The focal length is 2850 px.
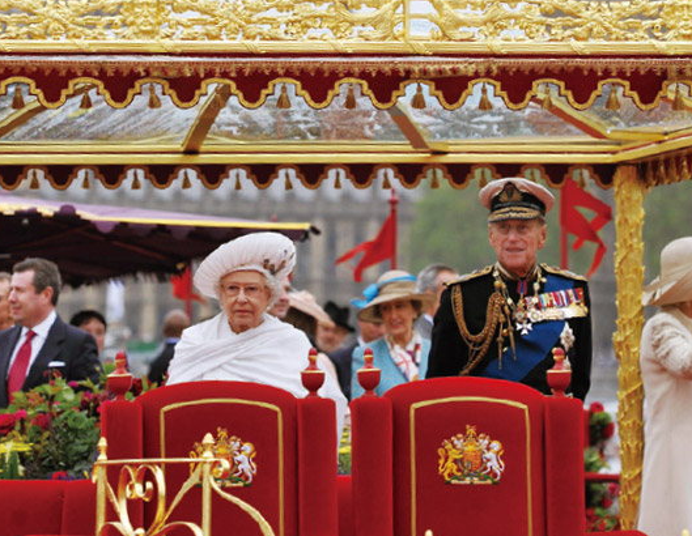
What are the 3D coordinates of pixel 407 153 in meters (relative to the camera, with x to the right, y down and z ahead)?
(0.37, -0.69, 17.28)

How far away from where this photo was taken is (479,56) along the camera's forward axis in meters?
11.9

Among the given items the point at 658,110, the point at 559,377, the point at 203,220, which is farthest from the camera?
the point at 203,220

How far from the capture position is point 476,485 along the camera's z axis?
33.5 ft

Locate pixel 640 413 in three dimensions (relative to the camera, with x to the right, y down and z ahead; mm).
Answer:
(1687, 836, 16347)

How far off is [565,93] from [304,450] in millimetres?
2616

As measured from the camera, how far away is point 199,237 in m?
24.1

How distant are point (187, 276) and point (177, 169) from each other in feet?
59.6

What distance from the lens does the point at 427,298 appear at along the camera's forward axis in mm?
17778

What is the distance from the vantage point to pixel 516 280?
41.7ft

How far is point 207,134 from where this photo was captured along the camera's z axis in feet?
54.4

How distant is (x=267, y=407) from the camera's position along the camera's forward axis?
10.2 m

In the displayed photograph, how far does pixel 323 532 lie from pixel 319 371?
0.58m

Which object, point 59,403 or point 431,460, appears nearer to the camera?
point 431,460

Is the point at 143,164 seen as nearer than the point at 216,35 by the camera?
No

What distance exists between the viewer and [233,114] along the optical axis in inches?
631

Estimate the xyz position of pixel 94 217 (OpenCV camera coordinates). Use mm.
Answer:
(-2001, -401, 22763)

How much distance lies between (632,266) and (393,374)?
1.55m

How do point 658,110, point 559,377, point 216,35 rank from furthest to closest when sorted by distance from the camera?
point 658,110
point 216,35
point 559,377

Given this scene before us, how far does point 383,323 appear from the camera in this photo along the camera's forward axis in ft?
60.2

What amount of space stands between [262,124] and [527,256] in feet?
13.5

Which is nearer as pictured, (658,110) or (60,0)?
(60,0)

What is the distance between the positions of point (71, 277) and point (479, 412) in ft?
70.1
